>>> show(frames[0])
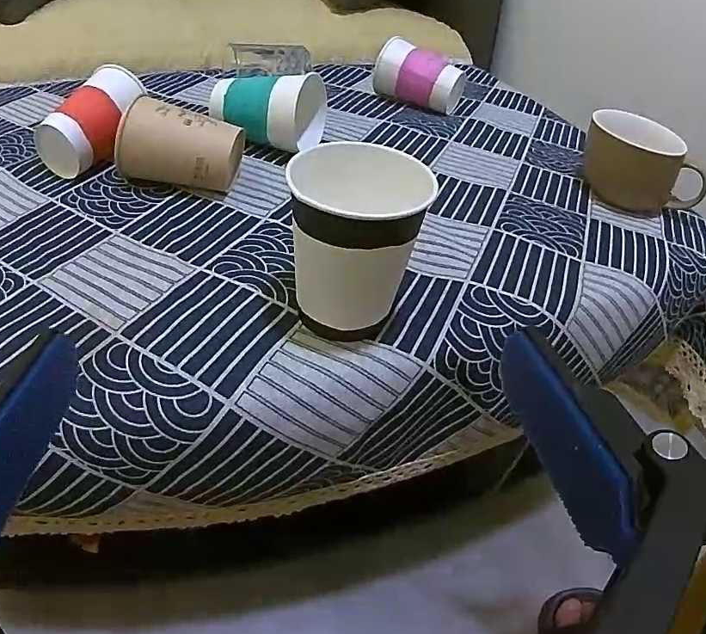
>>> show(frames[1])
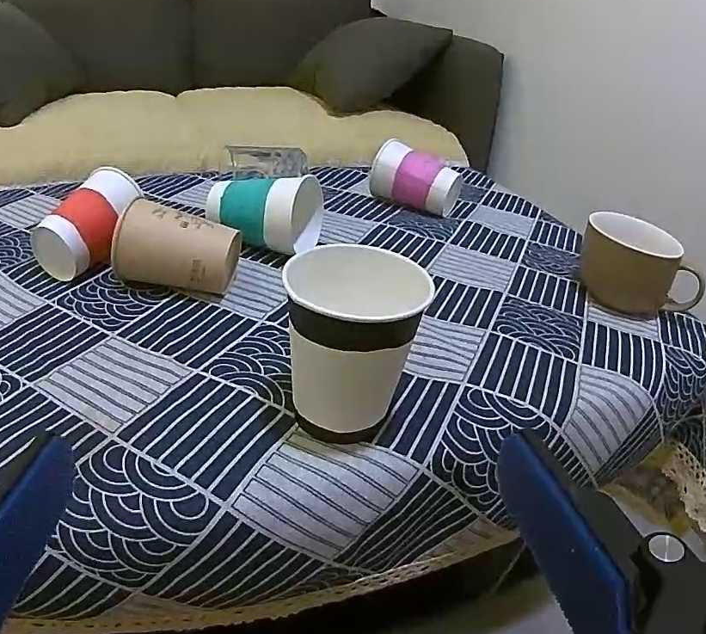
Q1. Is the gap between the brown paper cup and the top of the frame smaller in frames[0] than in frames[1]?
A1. yes

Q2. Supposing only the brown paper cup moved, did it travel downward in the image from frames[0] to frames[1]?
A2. yes

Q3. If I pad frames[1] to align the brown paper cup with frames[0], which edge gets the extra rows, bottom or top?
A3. bottom

